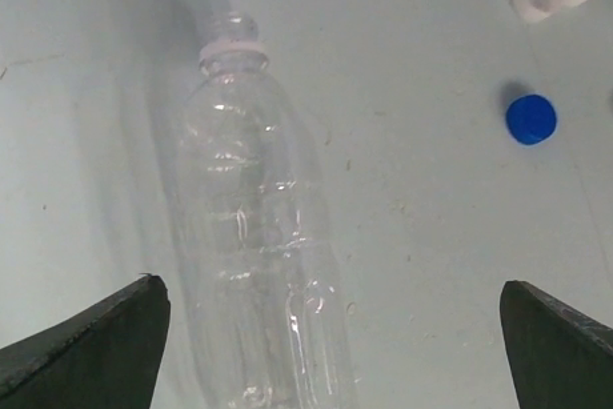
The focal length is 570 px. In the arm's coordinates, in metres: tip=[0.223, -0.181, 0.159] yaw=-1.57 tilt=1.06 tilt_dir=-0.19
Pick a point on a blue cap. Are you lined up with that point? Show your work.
Blue cap: pixel (529, 116)
Going straight down, the gripper lands at: (239, 300)
Offset right in the image ≈ 0.174 m
Offset up in the image ≈ 0.113 m
Image right, in the arm's axes = (cos(yaw), sin(yaw)) = (cos(-1.57), sin(-1.57)) = (0.001, -1.000)
Image up, in the arm's axes = (-sin(yaw), cos(yaw)) = (1.000, 0.001)
Move = offset right * image right + offset up * image up = 0.174 * (0.001, -1.000) + 0.113 * (1.000, 0.001) = (0.113, -0.174) m
New position = tip + move = (0.223, -0.181) + (0.113, -0.174) = (0.336, -0.355) m
Distance to move = sqrt(0.113^2 + (-0.174)^2) = 0.207 m
Lined up (within 0.02 m)? 0.207 >= 0.02, so no
